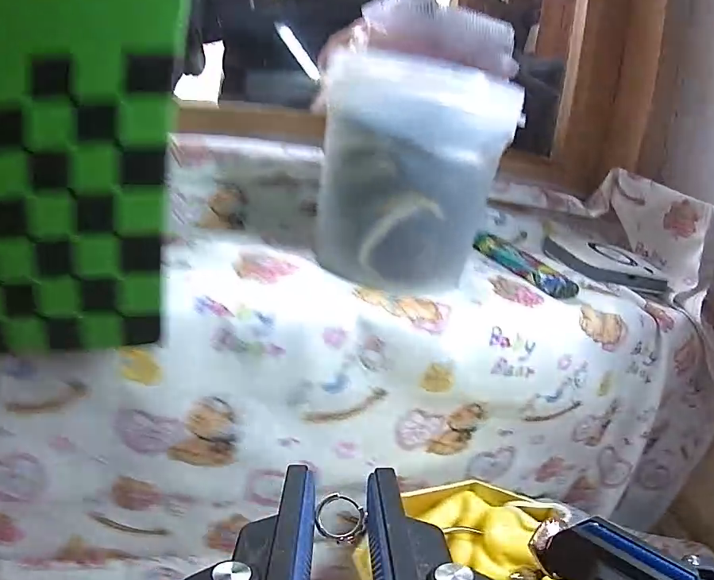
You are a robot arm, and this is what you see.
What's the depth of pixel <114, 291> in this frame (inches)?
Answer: Close to 5.3 in.
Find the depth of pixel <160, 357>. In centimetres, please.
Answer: Roughly 17.1 cm from the viewpoint.
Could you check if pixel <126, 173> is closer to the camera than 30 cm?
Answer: Yes.
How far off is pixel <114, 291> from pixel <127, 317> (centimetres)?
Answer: I'd say 1.0 cm.
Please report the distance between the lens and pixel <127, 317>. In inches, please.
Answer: Estimated at 5.5 in.
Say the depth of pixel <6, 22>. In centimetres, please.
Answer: About 8.8 cm.
